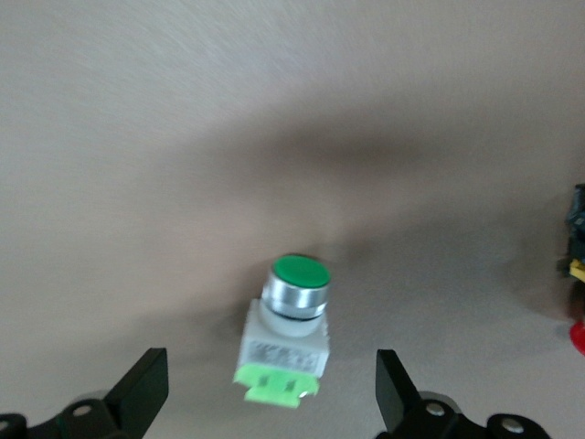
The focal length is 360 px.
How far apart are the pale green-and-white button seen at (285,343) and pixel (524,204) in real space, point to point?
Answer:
12 centimetres
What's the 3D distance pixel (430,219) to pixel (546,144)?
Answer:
6 centimetres
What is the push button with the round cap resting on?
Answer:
A plain, pale grey surface
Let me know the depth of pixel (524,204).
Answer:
16 centimetres
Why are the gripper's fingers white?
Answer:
They aren't white; they're black.
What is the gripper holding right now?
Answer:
Nothing; its fingers are open and empty.
